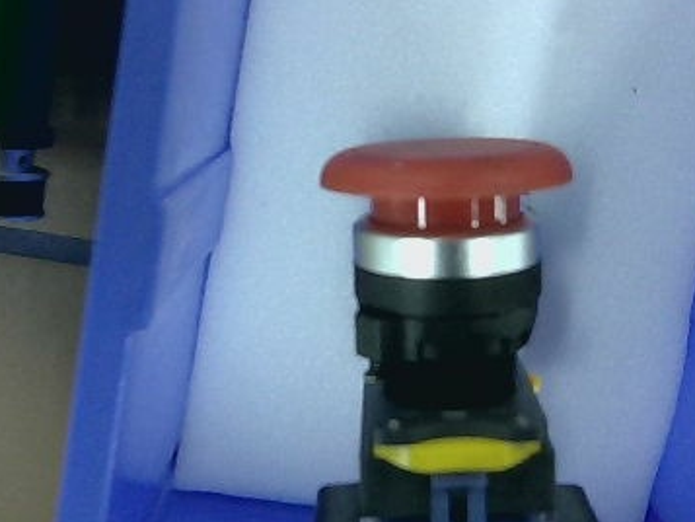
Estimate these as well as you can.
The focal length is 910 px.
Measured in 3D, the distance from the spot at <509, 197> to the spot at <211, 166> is 15.1 centimeters.
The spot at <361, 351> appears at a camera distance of 16.3 centimeters.
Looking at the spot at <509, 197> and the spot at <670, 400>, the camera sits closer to the spot at <509, 197>.
